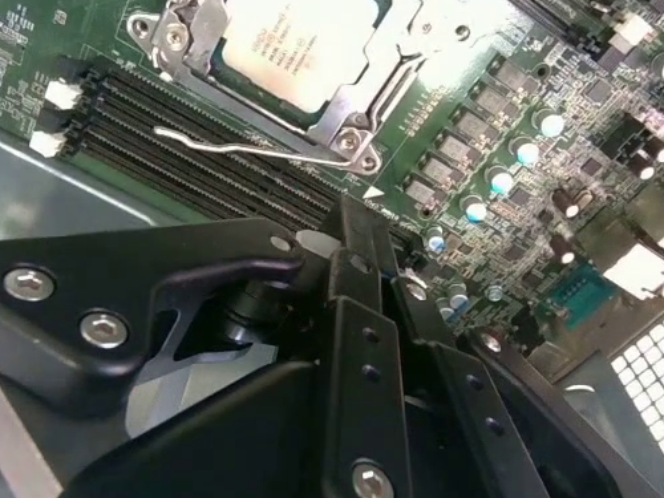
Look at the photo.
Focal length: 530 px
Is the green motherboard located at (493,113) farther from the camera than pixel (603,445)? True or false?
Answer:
True
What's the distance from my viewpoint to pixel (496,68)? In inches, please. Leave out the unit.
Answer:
7.2
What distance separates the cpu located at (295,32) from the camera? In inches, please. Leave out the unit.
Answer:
6.8
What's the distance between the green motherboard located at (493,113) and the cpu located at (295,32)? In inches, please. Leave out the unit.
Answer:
2.9
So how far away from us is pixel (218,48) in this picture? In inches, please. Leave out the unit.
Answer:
7.1
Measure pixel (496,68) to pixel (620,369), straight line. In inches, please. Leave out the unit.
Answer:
4.9
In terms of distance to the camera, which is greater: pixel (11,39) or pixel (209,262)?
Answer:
pixel (11,39)
